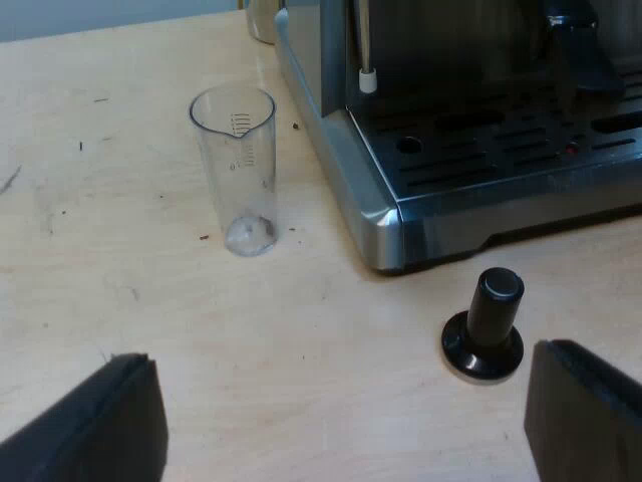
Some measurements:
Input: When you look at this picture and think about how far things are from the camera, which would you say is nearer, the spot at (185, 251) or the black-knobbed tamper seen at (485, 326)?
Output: The black-knobbed tamper seen at (485, 326) is closer to the camera.
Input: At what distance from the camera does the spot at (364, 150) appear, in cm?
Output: Estimated at 43.2cm.
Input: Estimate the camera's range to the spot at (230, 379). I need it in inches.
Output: Approximately 14.6in.
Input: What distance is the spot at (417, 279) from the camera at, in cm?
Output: The depth is 42.2cm.
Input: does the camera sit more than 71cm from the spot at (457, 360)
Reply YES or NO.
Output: NO
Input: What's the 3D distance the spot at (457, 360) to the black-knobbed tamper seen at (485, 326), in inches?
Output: About 1.3in.
